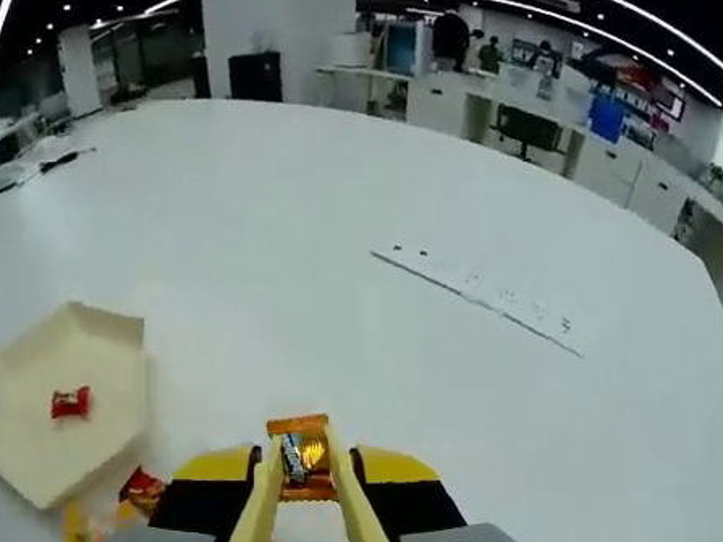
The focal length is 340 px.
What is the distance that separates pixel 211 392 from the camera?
255mm

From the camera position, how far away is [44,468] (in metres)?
0.15

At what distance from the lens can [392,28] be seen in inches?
75.85

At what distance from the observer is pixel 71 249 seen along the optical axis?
392 millimetres

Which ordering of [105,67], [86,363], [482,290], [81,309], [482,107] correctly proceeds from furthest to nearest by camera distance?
[105,67] > [482,107] > [482,290] > [81,309] > [86,363]

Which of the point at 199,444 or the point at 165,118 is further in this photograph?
the point at 165,118

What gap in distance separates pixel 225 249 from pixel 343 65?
2404mm

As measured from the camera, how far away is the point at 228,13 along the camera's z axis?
2.20 m

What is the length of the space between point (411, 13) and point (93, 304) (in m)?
5.38

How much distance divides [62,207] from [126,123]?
2.490ft

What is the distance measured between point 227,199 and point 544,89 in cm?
212.8

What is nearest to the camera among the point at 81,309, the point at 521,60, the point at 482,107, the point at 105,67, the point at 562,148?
the point at 81,309

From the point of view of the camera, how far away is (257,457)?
0.09 m

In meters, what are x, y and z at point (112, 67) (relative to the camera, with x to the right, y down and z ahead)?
(-3.898, -3.564, 3.793)

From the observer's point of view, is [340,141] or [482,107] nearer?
[340,141]

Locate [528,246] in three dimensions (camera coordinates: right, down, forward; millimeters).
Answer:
(254, -40, 475)

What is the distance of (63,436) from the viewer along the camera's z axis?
0.18 m

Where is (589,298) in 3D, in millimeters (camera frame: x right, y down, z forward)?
(320, 30, 398)

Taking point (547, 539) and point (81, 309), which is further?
point (81, 309)

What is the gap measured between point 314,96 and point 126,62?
409.5cm

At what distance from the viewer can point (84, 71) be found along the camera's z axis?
3.46m

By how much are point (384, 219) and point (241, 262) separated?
0.21 meters

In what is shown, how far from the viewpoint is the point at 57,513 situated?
133 mm
